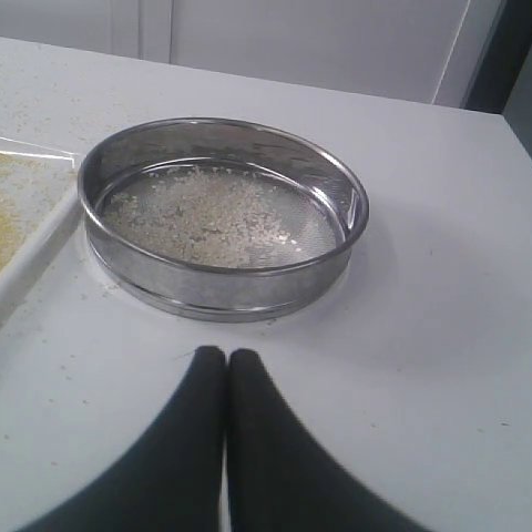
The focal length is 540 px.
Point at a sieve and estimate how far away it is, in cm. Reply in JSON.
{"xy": [222, 221], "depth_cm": 42.9}
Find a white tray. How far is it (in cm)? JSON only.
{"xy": [42, 188], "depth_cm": 44.4}
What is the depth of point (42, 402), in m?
0.28
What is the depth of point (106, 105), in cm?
59.1
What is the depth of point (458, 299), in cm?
38.1
